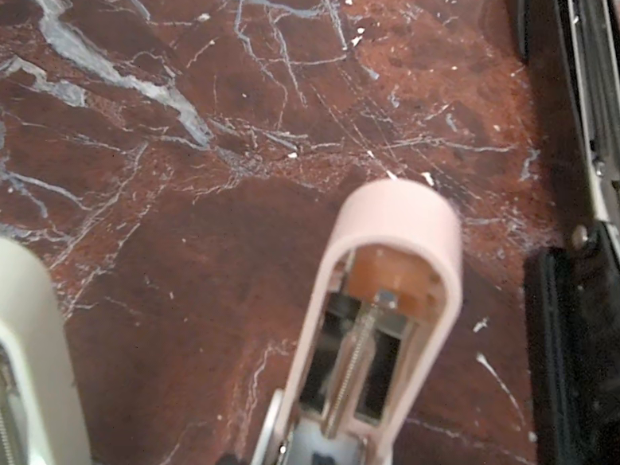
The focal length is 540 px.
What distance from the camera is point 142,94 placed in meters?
0.180

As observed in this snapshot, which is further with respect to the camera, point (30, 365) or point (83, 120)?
point (83, 120)

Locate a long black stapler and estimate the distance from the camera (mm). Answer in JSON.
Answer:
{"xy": [601, 188], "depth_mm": 149}

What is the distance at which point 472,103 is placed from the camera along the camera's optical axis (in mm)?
193

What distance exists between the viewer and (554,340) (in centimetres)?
14.9

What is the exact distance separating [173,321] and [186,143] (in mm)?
56

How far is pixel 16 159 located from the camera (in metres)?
0.165

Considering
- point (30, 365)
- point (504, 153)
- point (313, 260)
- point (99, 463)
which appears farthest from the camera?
point (504, 153)

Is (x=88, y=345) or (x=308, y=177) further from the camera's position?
(x=308, y=177)

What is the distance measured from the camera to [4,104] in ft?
0.567

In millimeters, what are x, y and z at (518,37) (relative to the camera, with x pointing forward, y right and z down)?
(201, 77, -69)

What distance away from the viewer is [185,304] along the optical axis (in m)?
0.151

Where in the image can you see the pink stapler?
[386, 287]

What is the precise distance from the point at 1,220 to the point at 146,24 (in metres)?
0.086

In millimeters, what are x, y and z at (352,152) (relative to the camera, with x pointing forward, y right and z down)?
(179, 13, -26)

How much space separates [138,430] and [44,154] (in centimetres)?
8.7

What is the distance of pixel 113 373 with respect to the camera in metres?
0.141

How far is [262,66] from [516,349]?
0.119 meters

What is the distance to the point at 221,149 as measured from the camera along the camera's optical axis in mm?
174
